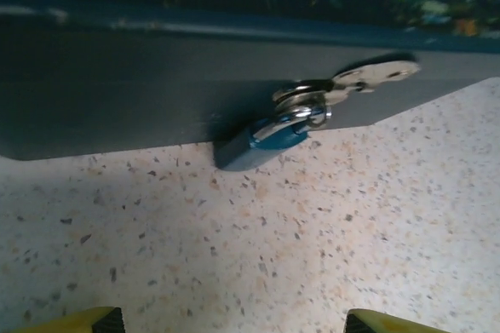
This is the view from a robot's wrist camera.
Input: Which of the shiny metal hasp at pixel <364, 75> or the padlock at pixel <252, 146> could be slid right, as the camera sees it, without getting any closer to the other?
Output: The shiny metal hasp.
Input: Suppose the shiny metal hasp at pixel <364, 75> is to be moved into the padlock at pixel <252, 146>'s column of the photo. Is the needed shift toward the right?
Output: No.
